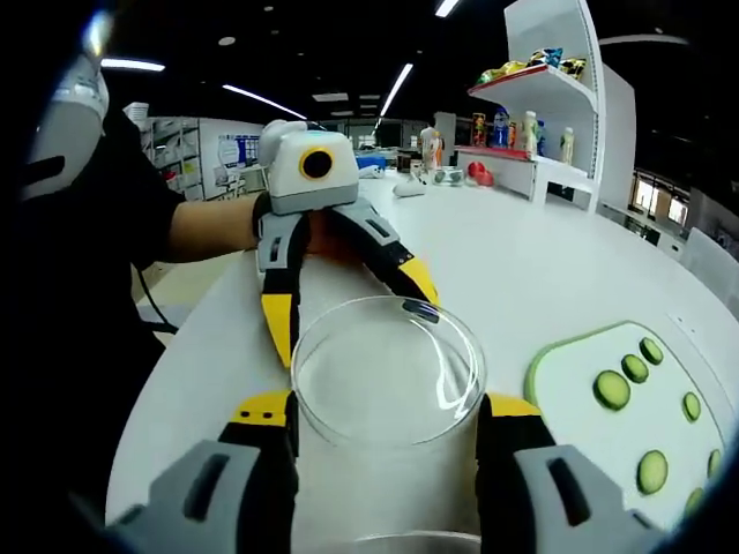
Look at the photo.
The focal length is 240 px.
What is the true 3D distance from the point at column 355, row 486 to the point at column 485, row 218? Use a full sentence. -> A straight line from the point at column 355, row 486 to the point at column 485, row 218 would be 18.7 in long.
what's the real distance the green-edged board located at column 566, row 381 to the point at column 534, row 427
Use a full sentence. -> A string stretched from the green-edged board located at column 566, row 381 to the point at column 534, row 427 would measure 3.1 in.
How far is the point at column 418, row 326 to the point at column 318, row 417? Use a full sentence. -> The segment joining the point at column 418, row 326 and the point at column 318, row 417 has a length of 3.7 in.
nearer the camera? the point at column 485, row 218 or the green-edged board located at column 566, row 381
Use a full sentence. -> Comparing the point at column 485, row 218 with the green-edged board located at column 566, row 381, the nearer to the camera is the green-edged board located at column 566, row 381.
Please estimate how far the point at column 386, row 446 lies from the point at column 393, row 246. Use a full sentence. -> The real-world distance between the point at column 386, row 446 and the point at column 393, row 246 is approximately 5.5 in.
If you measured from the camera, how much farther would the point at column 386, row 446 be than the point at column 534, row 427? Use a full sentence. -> The point at column 386, row 446 is farther from the camera than the point at column 534, row 427 by 1.3 in.
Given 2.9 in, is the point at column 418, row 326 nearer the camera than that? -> nope
